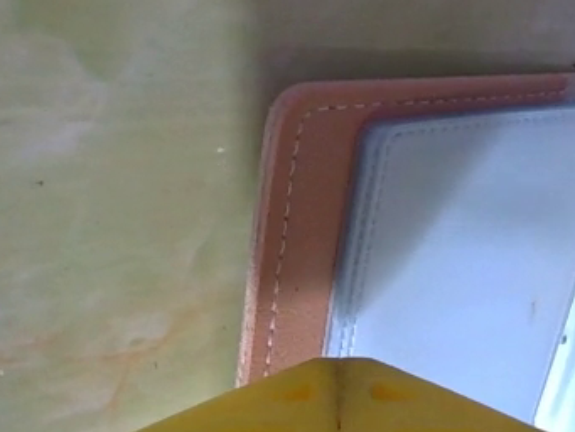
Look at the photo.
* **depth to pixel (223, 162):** 87 mm
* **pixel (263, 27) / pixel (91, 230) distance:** 32 mm
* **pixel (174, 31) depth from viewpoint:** 76 mm
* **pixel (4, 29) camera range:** 67 mm
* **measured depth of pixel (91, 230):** 82 mm
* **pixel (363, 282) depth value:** 98 mm
